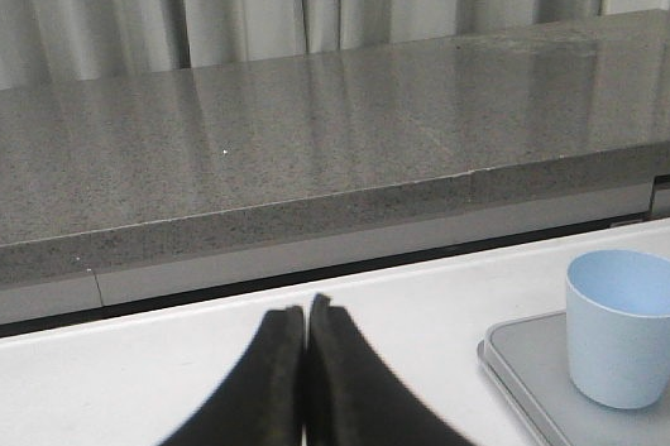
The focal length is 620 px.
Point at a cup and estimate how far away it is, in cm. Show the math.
Position in the image: (631, 327)
Endpoints: (633, 250), (633, 409)
Apparent size = 409 - 250 = 159 px
True size ≈ 10.2 cm
Depth = focal length * true size / apparent size = 620 * 10.2 / 159 = 39.8 cm
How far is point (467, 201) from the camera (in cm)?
62.5
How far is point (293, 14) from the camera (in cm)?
113.6
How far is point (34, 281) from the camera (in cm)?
57.8
